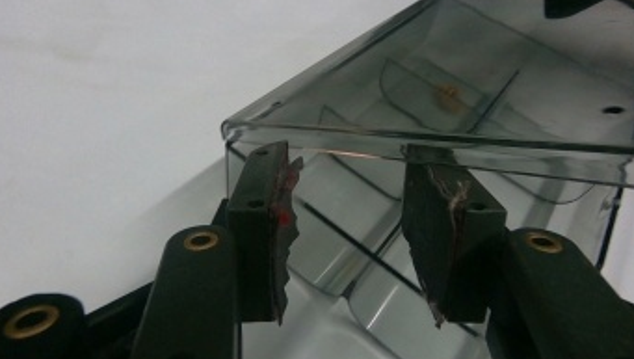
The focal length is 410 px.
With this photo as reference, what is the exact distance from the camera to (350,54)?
178mm

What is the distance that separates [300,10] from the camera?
0.936 feet

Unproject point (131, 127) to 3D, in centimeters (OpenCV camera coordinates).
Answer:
(-9.0, -2.5, 19.1)

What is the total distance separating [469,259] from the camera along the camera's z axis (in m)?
0.072

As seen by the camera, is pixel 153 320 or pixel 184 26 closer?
pixel 153 320

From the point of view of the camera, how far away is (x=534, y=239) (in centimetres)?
7.2

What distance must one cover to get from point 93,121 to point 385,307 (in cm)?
15.7

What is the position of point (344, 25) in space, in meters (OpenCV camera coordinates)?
(0.020, -0.110, 0.283)

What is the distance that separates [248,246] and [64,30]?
224mm

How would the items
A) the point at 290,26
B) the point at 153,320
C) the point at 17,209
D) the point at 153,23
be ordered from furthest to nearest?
the point at 290,26, the point at 153,23, the point at 17,209, the point at 153,320

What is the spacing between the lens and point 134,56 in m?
0.223

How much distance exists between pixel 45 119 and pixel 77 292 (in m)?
0.091

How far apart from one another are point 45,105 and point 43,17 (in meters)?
0.077

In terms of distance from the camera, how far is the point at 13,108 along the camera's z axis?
0.185 metres

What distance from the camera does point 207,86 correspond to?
0.218m

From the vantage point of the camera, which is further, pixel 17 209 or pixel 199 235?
pixel 17 209

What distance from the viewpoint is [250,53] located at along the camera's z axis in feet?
0.799
